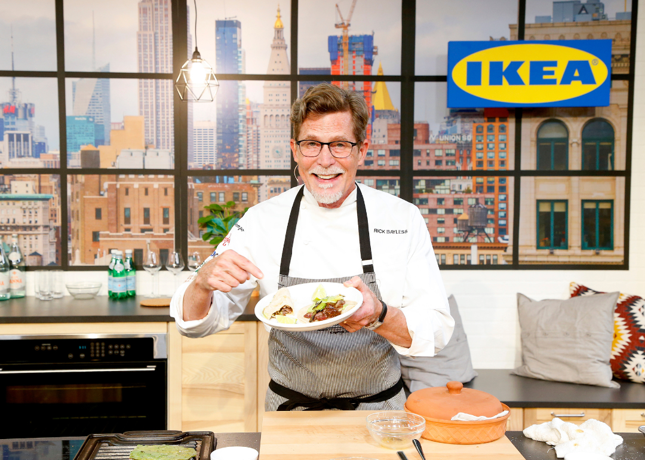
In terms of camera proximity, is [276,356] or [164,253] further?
[164,253]

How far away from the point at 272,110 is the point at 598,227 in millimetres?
2156

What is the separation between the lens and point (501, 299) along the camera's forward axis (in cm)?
336

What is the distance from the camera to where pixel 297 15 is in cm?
332

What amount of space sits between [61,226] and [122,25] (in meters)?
1.28

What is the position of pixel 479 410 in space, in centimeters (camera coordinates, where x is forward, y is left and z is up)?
(126, -37, -42)

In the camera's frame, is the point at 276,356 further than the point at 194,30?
No

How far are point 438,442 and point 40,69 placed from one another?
3.20 m

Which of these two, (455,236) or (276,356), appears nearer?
(276,356)

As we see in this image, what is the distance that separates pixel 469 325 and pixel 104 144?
2.51m

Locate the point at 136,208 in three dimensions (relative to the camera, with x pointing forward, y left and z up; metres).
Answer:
(3.34, 1.15, 0.13)

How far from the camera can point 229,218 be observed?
3129 millimetres

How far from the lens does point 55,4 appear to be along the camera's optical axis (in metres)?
3.26

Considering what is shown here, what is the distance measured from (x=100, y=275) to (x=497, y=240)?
2471mm

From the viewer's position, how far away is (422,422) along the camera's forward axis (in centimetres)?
125

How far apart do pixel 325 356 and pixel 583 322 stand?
74.5 inches

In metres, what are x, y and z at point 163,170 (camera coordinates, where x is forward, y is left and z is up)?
(3.33, 0.98, 0.37)

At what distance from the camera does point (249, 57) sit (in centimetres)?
334

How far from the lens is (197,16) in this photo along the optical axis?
3305 millimetres

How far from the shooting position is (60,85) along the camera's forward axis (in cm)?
329

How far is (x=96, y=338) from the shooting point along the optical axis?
2.69 meters
